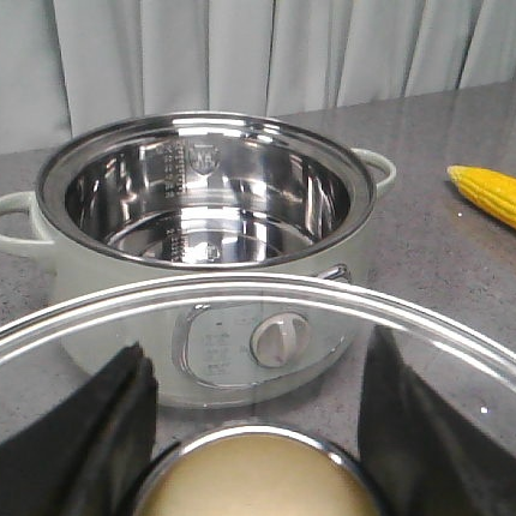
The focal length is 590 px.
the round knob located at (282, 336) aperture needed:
3.9 cm.
